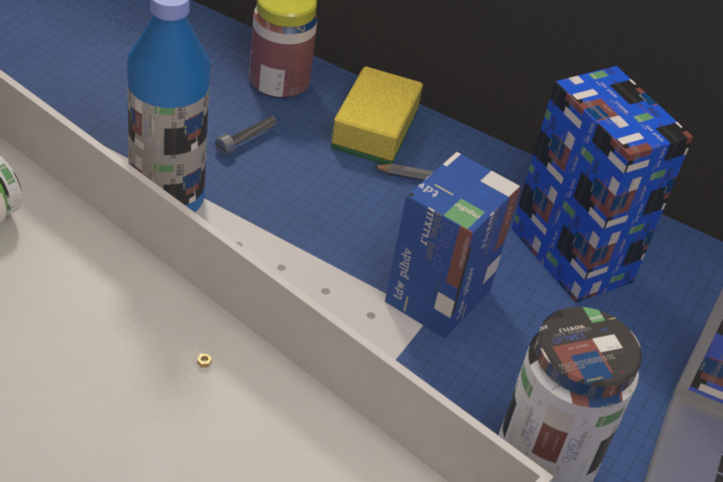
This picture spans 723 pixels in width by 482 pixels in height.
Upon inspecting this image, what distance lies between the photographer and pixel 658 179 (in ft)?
3.10

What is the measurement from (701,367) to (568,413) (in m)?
0.19

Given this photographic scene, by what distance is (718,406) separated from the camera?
92.9 centimetres

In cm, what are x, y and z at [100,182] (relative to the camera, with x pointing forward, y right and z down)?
(98.9, -21.9, -4.9)

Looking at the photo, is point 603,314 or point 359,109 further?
point 359,109

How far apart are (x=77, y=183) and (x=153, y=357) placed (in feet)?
0.64

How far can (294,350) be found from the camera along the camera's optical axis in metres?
0.92

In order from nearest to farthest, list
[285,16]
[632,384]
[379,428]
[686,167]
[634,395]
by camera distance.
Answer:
[632,384]
[379,428]
[634,395]
[285,16]
[686,167]

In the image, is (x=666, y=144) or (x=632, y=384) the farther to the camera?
(x=666, y=144)

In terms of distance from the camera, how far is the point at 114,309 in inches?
36.99

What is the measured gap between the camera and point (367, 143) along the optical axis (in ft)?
3.62

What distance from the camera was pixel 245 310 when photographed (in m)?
0.93

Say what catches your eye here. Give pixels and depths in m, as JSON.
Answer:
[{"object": "jar", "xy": [282, 46], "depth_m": 1.118}, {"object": "bolt", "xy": [230, 142], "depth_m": 1.084}]

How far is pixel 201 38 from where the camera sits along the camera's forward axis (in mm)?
1224

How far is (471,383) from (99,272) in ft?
1.04

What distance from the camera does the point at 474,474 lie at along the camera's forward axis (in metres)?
0.83

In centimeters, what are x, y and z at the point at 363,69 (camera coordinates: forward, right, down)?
(115.8, 0.2, -16.8)

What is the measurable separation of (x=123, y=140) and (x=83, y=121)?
0.152ft
